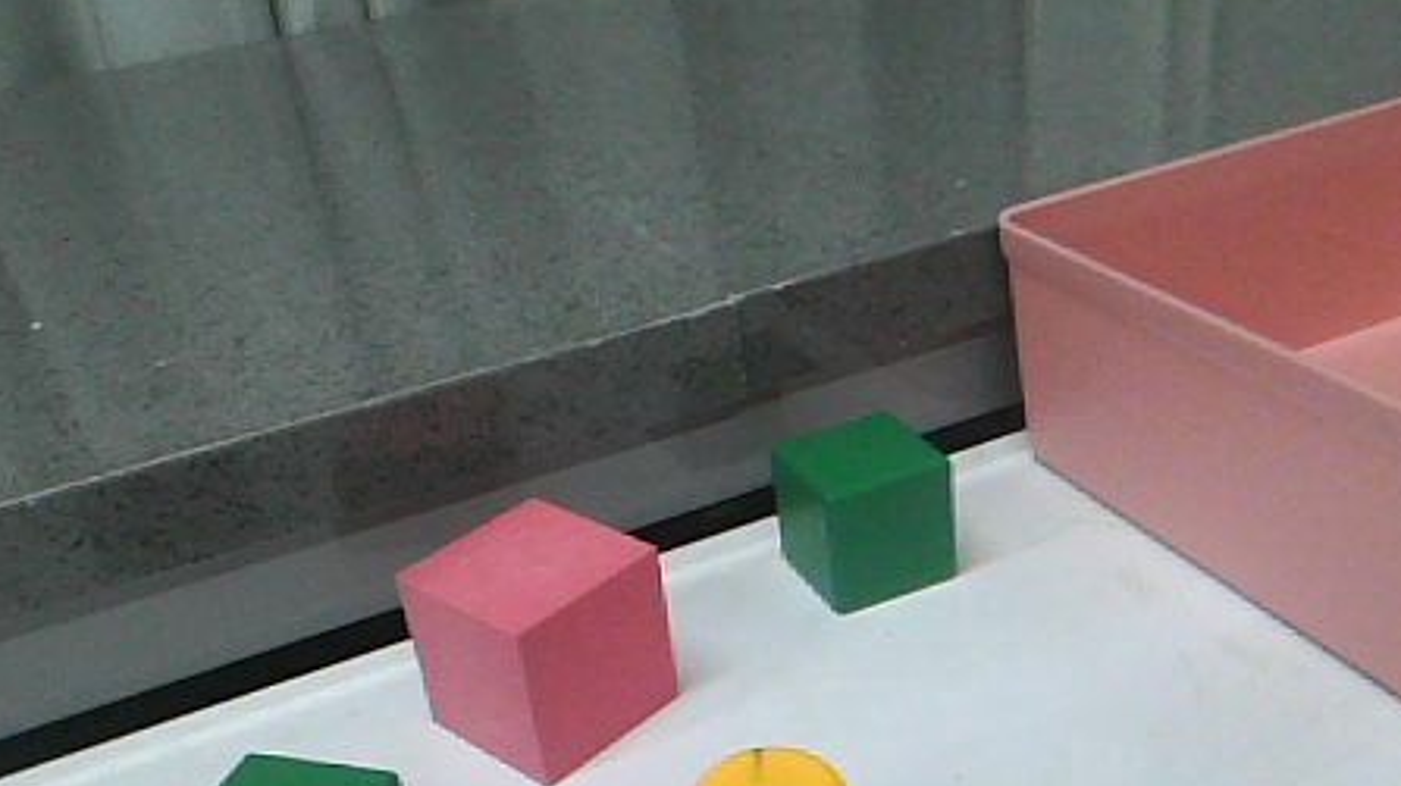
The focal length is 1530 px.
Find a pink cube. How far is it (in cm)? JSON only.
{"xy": [537, 618], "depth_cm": 46.1}
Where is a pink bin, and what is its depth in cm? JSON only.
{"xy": [1386, 358], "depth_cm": 64.9}
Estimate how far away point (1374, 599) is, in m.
0.46
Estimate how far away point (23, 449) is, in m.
0.51
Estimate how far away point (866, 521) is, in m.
0.53
